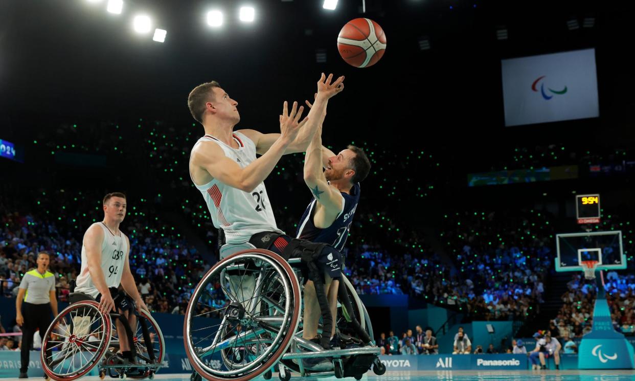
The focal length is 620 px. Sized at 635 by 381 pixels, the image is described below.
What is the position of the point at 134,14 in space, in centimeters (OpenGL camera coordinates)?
(-510, 492, -1731)

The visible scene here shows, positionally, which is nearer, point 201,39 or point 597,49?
point 201,39

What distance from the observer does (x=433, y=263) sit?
83.7 ft

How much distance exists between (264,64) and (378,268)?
9.37 m

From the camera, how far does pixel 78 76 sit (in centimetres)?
2414

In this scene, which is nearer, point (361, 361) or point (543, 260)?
point (361, 361)

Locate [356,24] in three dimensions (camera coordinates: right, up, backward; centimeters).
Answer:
(38, 164, -611)

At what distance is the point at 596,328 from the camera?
14375 millimetres

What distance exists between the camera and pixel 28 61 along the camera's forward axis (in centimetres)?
2273

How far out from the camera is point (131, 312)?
6949mm

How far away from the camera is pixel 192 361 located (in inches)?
156

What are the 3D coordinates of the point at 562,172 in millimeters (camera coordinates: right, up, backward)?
(10850, 792, -27453)

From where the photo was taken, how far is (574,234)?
16453mm

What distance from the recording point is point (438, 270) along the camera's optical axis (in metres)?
25.0

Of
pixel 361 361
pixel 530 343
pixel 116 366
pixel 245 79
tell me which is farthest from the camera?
pixel 245 79

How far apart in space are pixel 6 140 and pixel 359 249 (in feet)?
45.8

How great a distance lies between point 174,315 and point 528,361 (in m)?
9.35

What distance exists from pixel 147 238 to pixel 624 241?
59.2 feet

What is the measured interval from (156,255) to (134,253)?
0.84 meters

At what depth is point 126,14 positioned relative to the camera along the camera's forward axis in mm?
17391

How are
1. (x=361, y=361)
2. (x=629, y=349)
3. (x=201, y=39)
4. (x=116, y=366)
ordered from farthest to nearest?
(x=201, y=39) > (x=629, y=349) > (x=116, y=366) > (x=361, y=361)

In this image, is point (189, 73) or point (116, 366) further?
point (189, 73)

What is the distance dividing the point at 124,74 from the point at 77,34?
3403 mm
